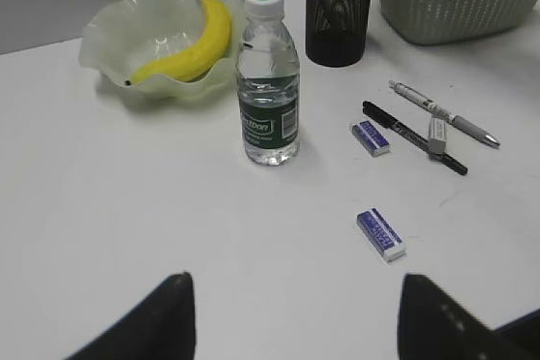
**Question:** real length of the eraser seen at (379, 233), in m? A rough figure will do.
**Answer:** 0.05

**Question:** How wide is the eraser seen at (379, 233), for grasping purposes, in m? A rough figure will do.
**Answer:** 0.02

**Question:** From this vantage point, how far off is the eraser seen at (379, 233), in m? A rough figure will do.
**Answer:** 0.42

**Question:** what depth is the banana seen at (184, 66) at
Use m. A rough figure will do.
**Answer:** 0.56

**Question:** Give me the direct distance from the silver pen seen at (462, 124) to the banana seen at (184, 66). Use m. A rough figure will do.
**Answer:** 0.32

